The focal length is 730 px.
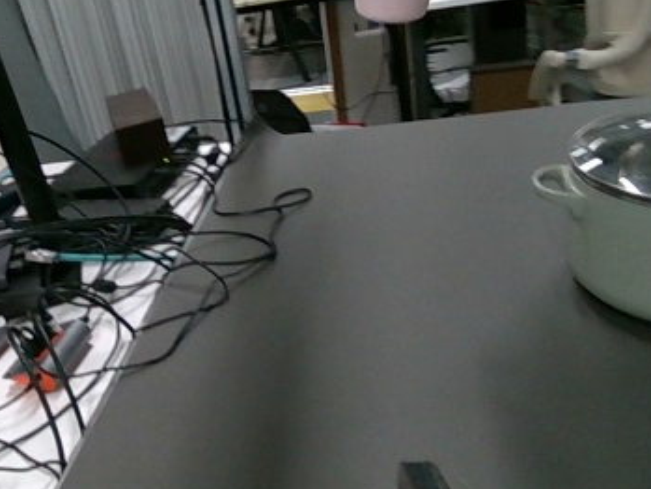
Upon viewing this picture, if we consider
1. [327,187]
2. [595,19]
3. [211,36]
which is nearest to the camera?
[327,187]

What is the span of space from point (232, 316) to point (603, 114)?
715mm

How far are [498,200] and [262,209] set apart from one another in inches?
12.90

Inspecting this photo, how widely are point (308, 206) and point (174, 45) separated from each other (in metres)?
1.556

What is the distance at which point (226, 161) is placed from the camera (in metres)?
1.234

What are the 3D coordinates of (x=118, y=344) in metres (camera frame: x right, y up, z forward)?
(-0.237, -0.114, 0.808)

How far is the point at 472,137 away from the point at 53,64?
5.972ft

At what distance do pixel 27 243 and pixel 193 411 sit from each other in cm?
40.5

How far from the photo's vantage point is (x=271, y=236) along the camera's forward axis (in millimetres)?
983

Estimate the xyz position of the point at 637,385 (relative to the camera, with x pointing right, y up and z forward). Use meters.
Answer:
(0.263, -0.120, 0.653)

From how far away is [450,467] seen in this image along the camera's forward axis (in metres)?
0.594

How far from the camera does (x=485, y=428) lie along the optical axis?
0.627 meters

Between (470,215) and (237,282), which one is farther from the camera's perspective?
(470,215)

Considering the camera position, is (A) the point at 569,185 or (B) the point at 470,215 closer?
(A) the point at 569,185

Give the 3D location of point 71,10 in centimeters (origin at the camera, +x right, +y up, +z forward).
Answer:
(-85.9, 79.6, 235.4)

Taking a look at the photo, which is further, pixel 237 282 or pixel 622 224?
pixel 237 282

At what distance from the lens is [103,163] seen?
1.209m

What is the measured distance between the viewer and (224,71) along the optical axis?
4.094 feet

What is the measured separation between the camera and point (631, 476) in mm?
567

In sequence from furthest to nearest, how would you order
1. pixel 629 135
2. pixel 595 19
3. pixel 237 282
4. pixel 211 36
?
pixel 595 19 > pixel 211 36 > pixel 237 282 > pixel 629 135

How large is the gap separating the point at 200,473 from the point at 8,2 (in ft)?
7.436

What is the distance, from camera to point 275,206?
1064 millimetres

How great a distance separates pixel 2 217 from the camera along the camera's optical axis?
1199 millimetres
